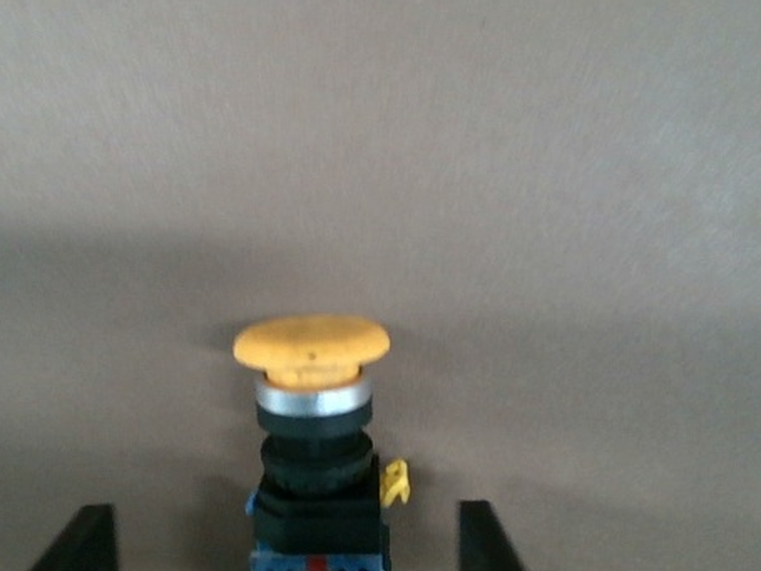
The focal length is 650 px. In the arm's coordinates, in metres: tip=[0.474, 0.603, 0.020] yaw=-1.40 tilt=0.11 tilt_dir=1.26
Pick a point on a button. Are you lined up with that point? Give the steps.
Button: at (313, 481)
Going straight down, the gripper lands at: (287, 518)
Error right in the image ≈ 0.007 m
Error up in the image ≈ 0.012 m
Image right, in the arm's axes = (cos(yaw), sin(yaw)) = (cos(-1.40), sin(-1.40)) = (0.170, -0.985)
Image up, in the arm's axes = (-sin(yaw), cos(yaw)) = (0.985, 0.170)
Move = error right * image right + error up * image up = 0.007 * (0.170, -0.985) + 0.012 * (0.985, 0.170) = (0.013, -0.005) m
Target = tip + move = (0.474, 0.603) + (0.013, -0.005) = (0.487, 0.598) m
Distance to move = sqrt(0.013^2 + (-0.005)^2) = 0.014 m
Lined up (within 0.02 m)? 0.014 < 0.02, so yes
